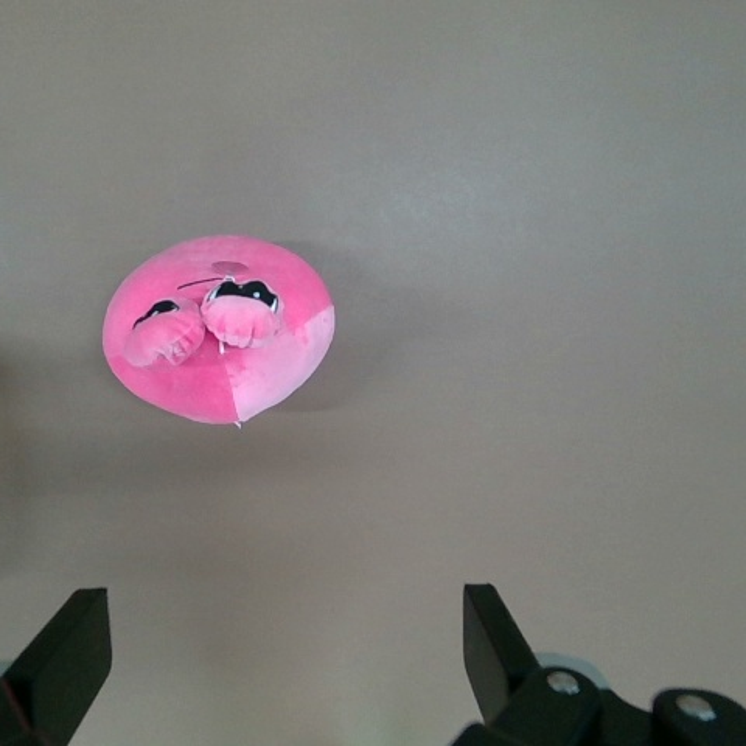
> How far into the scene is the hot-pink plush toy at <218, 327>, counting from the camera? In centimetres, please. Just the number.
39.5
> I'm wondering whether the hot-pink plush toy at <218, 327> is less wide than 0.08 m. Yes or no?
No
